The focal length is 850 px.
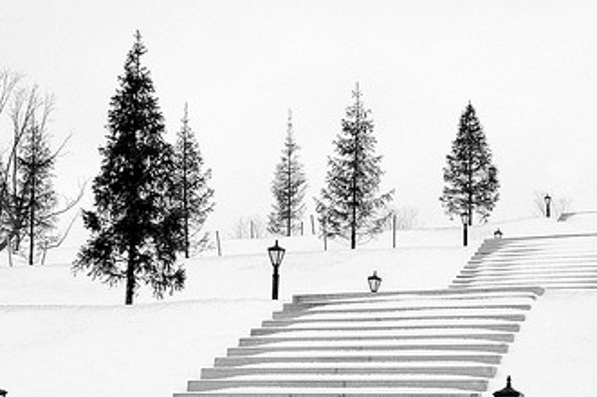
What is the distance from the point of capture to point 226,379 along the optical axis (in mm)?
12870

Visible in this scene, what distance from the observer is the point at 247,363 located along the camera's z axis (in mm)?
13457

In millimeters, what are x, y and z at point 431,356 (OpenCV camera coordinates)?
(1986, 2342, 12508)

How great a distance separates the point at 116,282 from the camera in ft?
98.5

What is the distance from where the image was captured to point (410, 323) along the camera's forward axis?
46.9 feet

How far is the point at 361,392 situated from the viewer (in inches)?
454

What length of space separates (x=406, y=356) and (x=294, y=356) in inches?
73.7

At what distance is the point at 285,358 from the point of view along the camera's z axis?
43.7 feet

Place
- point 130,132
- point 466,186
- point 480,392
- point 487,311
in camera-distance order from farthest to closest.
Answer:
point 466,186 → point 130,132 → point 487,311 → point 480,392

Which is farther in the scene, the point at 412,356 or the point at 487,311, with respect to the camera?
the point at 487,311

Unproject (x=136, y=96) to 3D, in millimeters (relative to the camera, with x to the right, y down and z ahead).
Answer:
(-5232, -3273, 27664)

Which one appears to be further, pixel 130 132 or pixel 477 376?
pixel 130 132

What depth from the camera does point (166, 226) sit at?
26.5 meters

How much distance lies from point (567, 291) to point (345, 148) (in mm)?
28765

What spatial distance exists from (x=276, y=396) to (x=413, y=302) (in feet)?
15.0

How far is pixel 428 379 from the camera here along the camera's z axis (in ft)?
38.4

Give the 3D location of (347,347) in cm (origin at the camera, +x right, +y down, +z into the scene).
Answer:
(78, 237, 1342)

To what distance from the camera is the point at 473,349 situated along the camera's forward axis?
12796 mm

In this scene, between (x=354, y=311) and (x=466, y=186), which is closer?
(x=354, y=311)

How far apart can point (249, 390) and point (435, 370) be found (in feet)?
8.89

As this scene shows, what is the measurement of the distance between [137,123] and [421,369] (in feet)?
57.0

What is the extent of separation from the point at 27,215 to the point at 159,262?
23369 mm

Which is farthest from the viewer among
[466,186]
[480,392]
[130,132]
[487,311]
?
[466,186]
